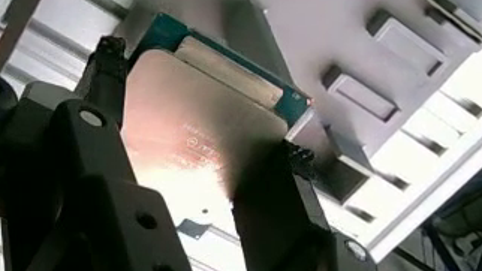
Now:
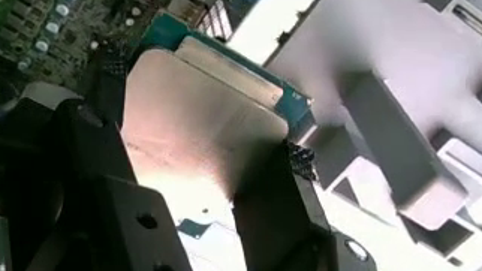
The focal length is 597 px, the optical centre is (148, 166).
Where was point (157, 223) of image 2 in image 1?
on the gripper
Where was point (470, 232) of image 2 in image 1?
[367, 177]
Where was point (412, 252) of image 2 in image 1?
hidden
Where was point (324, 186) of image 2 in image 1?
hidden
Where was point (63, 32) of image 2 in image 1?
out of view
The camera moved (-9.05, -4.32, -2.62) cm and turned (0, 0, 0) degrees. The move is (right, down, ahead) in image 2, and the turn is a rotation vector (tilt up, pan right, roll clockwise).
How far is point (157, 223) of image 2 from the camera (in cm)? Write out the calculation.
Same point in image 1: it moves with the camera, so can't triangulate
Depth ≈ 8.6 cm
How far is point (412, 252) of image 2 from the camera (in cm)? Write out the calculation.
Same point in image 1: hidden, so can't triangulate
Depth ≈ 52.2 cm
